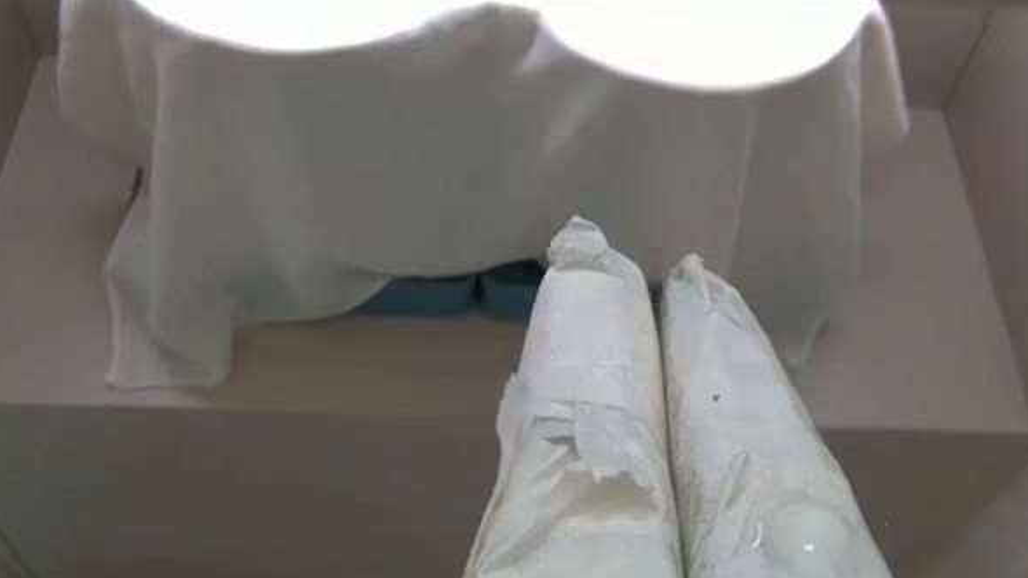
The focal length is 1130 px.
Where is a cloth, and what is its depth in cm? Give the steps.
Position in the image: (377, 114)
Endpoints: (147, 166), (861, 166)
Size in the image = 861 - 147 = 714 px
Real size ~ 47.1 cm
Depth = focal length * real size / size in the image = 1130 * 47.1 / 714 = 74.5 cm
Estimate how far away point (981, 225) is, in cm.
96.1
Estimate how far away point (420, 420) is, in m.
0.826
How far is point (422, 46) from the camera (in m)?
0.684
